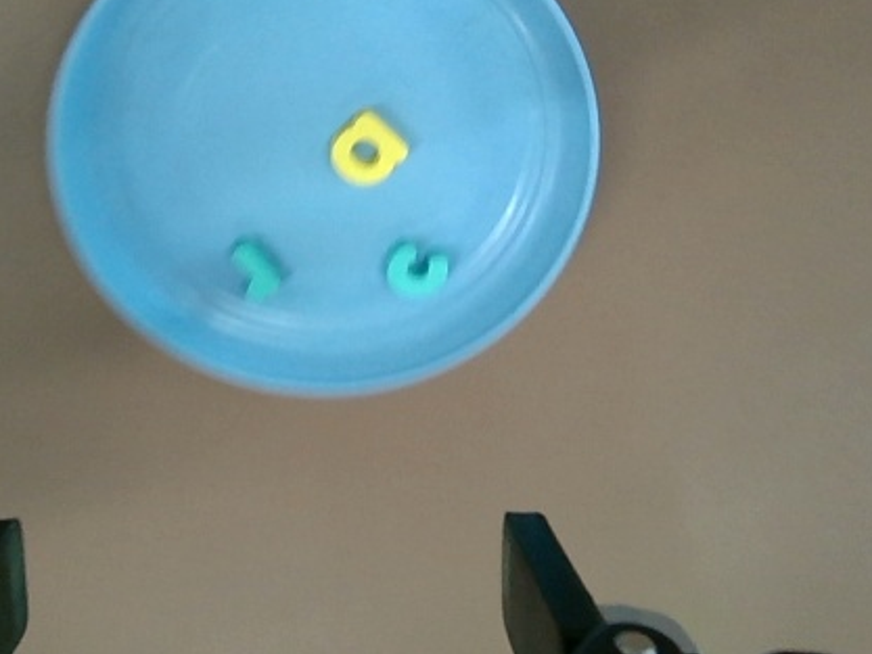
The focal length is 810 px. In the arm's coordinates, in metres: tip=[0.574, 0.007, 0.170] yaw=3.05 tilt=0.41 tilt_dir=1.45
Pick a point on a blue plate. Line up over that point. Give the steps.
Blue plate: at (325, 109)
Where the gripper would land: (295, 176)
Gap right in the picture: about 0.013 m
Gap up in the picture: about 0.026 m
Picture right, in the arm's axes = (cos(yaw), sin(yaw)) = (cos(3.05), sin(3.05)) = (-0.996, 0.091)
Picture up, in the arm's axes = (-sin(yaw), cos(yaw)) = (-0.091, -0.996)
Move = gap right * picture right + gap up * picture up = 0.013 * (-0.996, 0.091) + 0.026 * (-0.091, -0.996) = (-0.015, -0.025) m
Goal = tip + move = (0.574, 0.007) + (-0.015, -0.025) = (0.559, -0.018) m
Length of the move = sqrt((-0.015)^2 + (-0.025)^2) = 0.029 m
Lined up already (within 0.02 m)? 0.029 >= 0.02, so no
